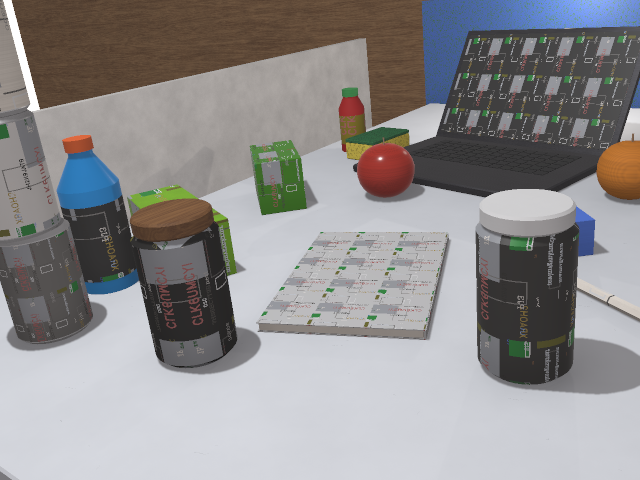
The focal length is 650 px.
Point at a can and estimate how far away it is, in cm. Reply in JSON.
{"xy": [45, 286], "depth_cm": 60.9}
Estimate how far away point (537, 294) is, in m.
0.456
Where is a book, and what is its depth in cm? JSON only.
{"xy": [361, 286], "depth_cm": 65.5}
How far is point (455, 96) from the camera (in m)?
1.209
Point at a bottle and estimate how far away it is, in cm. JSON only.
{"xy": [351, 115], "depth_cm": 119.3}
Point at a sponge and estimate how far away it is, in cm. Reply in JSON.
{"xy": [374, 137], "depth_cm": 115.3}
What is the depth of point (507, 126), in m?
1.117
